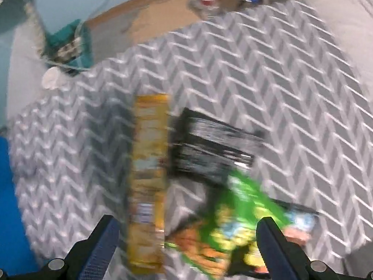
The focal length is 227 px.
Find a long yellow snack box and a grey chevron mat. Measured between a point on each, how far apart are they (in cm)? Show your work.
Long yellow snack box: at (147, 181), depth: about 25.5 cm
Grey chevron mat: at (288, 90), depth: about 26.7 cm
Difference in the image plane: about 21.5 cm
Depth difference = 26.7 - 25.5 = 1.2 cm
Distance = sqrt(difference in the image plane^2 + depth difference^2) = sqrt(21.5^2 + 1.2^2) = 21.5 cm
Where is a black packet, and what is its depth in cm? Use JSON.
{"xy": [215, 148], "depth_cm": 24.8}
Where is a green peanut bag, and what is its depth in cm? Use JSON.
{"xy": [233, 222], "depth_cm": 19.9}
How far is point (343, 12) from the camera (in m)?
0.488
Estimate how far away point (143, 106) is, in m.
0.268
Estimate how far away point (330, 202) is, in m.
0.240
